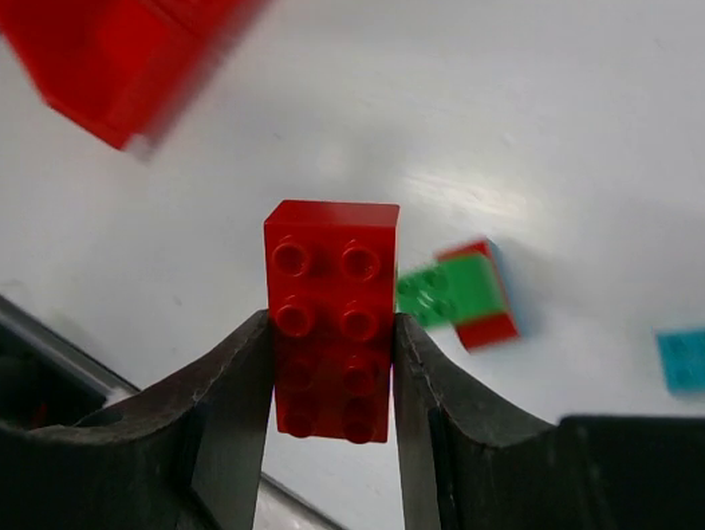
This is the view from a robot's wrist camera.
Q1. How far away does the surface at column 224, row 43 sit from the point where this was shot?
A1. ~44.9 cm.

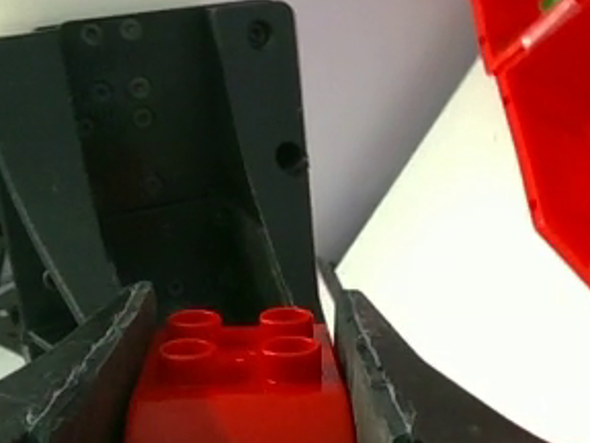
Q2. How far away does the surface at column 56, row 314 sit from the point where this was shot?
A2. ~20.5 cm.

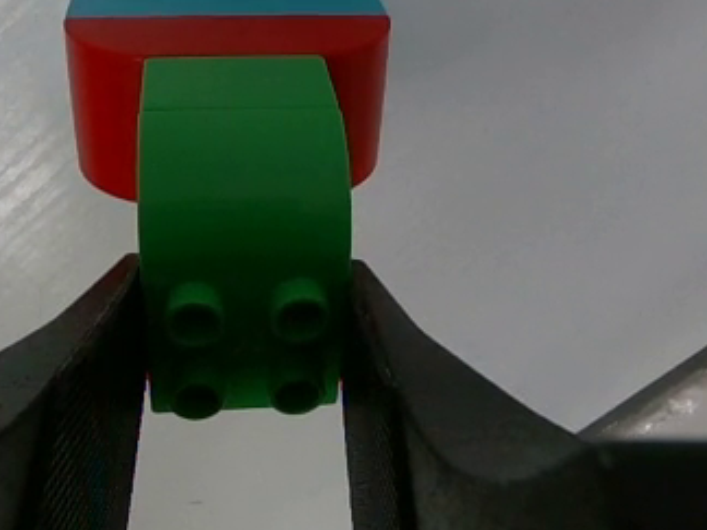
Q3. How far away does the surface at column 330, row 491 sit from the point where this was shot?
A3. ~29.1 cm.

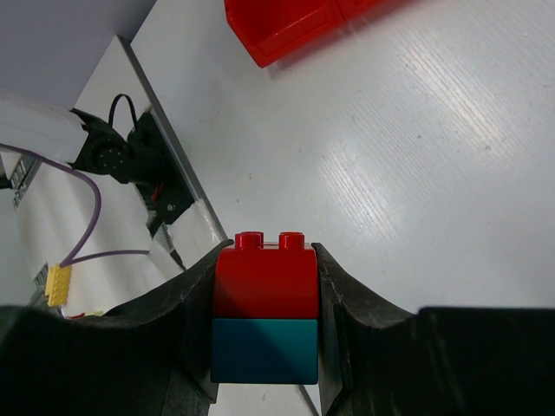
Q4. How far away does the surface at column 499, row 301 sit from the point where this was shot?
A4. ~30.7 cm.

